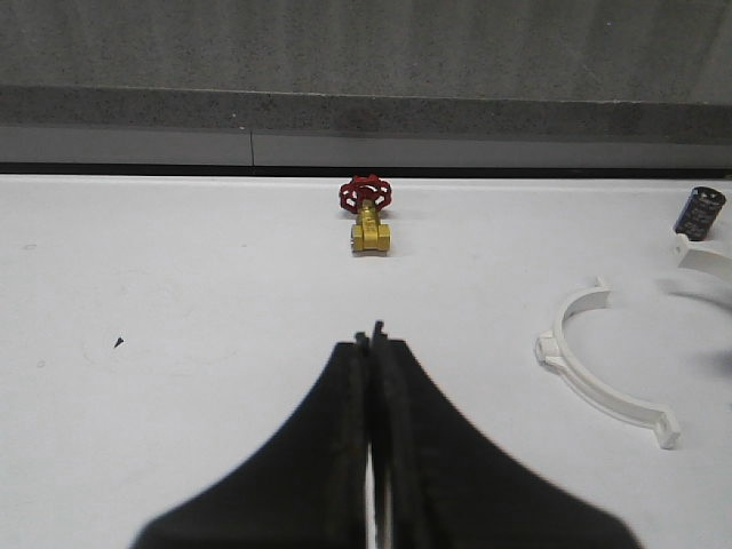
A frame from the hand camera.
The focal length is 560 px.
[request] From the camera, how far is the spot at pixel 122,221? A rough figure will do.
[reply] 21 inches.
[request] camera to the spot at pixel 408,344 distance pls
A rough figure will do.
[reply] 17 inches.
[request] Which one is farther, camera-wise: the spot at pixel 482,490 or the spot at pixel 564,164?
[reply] The spot at pixel 564,164.
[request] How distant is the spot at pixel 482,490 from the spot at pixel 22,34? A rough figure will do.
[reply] 27 inches.
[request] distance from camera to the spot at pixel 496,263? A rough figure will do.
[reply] 21 inches.
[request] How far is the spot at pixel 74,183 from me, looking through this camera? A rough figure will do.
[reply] 23 inches.
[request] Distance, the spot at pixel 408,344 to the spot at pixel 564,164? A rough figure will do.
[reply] 13 inches.
